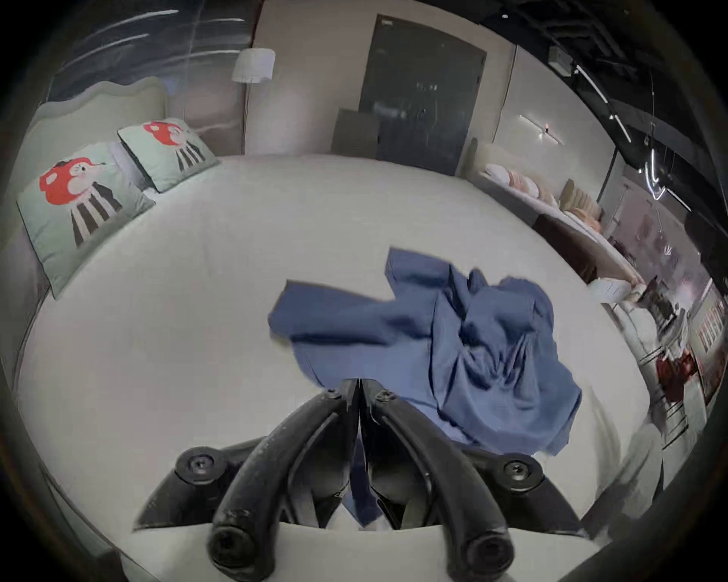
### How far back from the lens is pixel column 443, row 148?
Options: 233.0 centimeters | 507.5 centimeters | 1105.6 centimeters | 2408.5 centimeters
233.0 centimeters

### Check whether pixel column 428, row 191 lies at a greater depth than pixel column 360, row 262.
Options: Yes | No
Yes

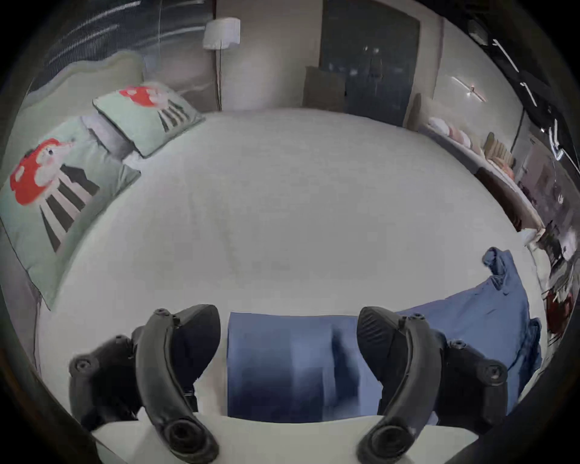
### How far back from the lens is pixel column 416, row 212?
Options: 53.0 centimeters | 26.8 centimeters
26.8 centimeters

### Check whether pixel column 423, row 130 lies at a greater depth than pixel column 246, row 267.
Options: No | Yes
Yes

